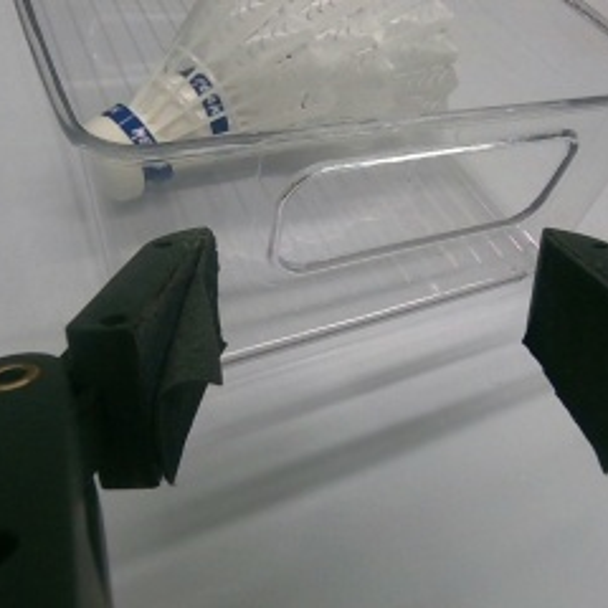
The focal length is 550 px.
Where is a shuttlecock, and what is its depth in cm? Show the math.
Pixel: (279, 64)
Edge pixels: (153, 74), (452, 42)
Size in pixels = √((452 − 153)² + (74 − 42)²) = 301 px
Real size ≈ 10.3 cm
Distance = focal length × real size ÷ size in pixels = 550 × 10.3 ÷ 301 = 18.8 cm
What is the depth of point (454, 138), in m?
0.121
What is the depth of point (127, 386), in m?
0.072
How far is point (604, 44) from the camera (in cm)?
16.7
